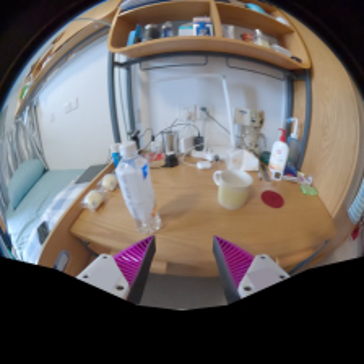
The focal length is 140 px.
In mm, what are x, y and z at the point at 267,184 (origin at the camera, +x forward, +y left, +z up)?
(454, -308, -12)

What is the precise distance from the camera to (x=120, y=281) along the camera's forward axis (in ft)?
0.21

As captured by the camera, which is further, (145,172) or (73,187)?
(73,187)

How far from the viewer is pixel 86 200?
13.79 inches

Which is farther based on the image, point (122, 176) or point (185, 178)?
point (185, 178)

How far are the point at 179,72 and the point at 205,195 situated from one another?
58.4cm

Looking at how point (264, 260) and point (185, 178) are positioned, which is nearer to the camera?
point (264, 260)

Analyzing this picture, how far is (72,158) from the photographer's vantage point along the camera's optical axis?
0.88 metres

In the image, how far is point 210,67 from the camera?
50.1 cm

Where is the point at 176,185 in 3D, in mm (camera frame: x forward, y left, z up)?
(463, 22, -16)

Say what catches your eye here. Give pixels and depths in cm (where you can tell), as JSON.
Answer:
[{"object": "wooden desk", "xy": [187, 215], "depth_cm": 35.5}, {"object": "bed", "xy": [52, 185]}, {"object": "white bottle", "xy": [278, 156], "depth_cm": 46.8}, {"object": "cream-coloured cup", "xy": [234, 189], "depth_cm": 32.2}, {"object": "clear plastic water bottle", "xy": [138, 187]}]

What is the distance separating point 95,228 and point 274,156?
673 millimetres

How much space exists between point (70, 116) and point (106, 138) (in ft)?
1.31

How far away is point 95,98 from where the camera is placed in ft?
2.06

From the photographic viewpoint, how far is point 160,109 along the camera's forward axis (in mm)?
648

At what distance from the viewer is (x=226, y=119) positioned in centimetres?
63.7

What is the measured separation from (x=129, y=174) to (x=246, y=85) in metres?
0.68

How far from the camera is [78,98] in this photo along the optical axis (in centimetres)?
61.7
